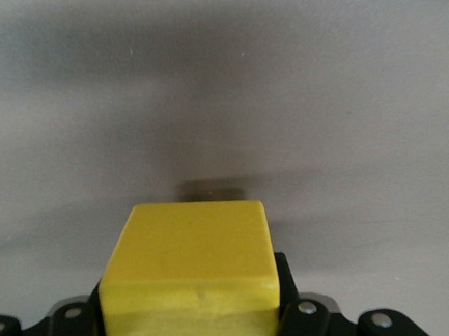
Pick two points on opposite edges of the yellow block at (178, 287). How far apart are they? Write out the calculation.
Actual span ≈ 4.9 cm
Endpoints: (100, 287), (278, 287)
Span in pixels = 278 - 100 = 178 px
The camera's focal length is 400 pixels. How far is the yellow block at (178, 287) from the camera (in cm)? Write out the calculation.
Distance = focal length · actual span / span in pixels = 400 · 4.9 / 178 = 11.0 cm
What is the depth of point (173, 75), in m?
0.153
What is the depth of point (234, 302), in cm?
10.8
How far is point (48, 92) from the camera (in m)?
0.155
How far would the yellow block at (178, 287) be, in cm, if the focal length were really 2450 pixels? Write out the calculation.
Distance = focal length · actual span / span in pixels = 2450 · 4.9 / 178 = 67.4 cm
